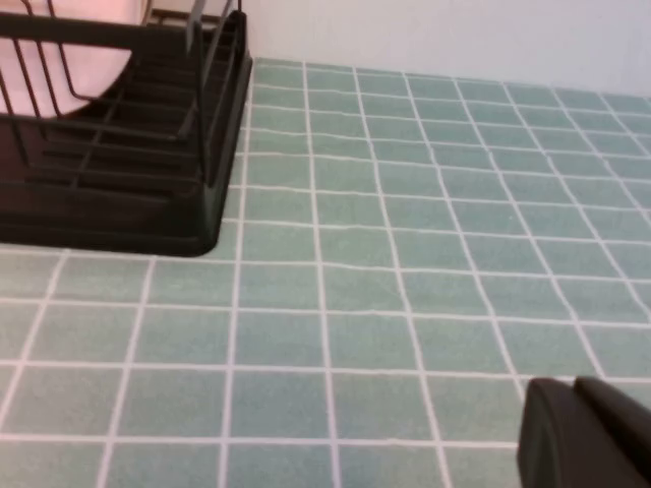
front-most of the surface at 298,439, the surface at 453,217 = surface at 298,439
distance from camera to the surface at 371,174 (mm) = 446
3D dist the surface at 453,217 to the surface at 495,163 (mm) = 86
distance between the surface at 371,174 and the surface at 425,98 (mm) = 137
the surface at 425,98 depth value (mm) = 542
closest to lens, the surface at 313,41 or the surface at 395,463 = surface at 395,463
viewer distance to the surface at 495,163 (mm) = 477
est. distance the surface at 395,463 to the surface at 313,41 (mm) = 400
